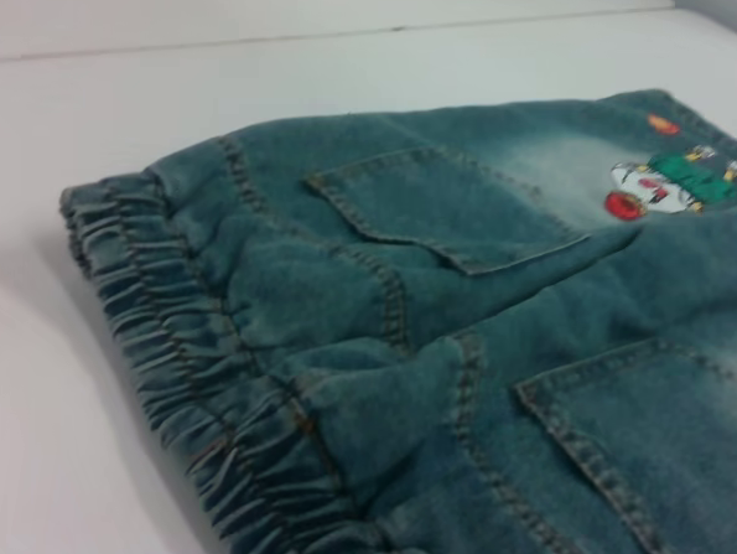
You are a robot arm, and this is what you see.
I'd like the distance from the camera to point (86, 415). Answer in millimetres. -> Roughly 262 mm from the viewpoint.
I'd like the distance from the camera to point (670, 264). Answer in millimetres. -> Roughly 385 mm from the viewpoint.
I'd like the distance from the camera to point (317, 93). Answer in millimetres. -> Roughly 489 mm from the viewpoint.
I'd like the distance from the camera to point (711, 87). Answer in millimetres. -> Roughly 715 mm from the viewpoint.
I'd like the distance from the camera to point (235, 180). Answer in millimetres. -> Roughly 360 mm from the viewpoint.
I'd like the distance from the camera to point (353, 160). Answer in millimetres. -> Roughly 415 mm from the viewpoint.
